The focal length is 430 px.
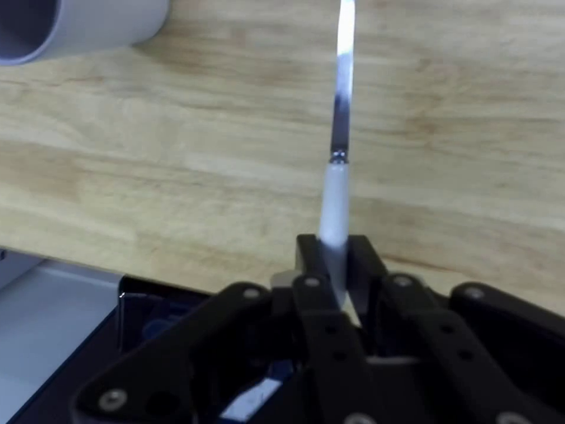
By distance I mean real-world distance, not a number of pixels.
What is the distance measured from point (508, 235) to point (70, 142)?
358 mm

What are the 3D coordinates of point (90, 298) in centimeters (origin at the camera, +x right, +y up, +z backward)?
(-54.3, -24.5, -118.9)

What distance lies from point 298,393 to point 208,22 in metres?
0.281

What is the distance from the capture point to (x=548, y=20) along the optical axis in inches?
10.46

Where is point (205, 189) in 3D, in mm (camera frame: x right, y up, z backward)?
(-65, 18, -358)

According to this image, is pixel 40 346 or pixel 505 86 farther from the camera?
pixel 40 346

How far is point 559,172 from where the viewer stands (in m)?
0.299

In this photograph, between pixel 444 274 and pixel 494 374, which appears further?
pixel 444 274

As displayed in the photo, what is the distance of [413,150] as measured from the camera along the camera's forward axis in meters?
0.312

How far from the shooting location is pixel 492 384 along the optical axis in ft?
0.265

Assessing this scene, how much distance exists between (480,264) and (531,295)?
45mm

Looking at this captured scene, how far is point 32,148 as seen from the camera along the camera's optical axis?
37.6cm

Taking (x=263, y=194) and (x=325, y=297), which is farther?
(x=263, y=194)

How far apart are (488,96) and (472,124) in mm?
19

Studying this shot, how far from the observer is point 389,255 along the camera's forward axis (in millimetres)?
348

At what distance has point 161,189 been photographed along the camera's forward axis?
1.201 ft

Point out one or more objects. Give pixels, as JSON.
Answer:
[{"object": "spoon", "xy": [340, 132]}]

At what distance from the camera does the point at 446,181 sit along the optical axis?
31.5cm
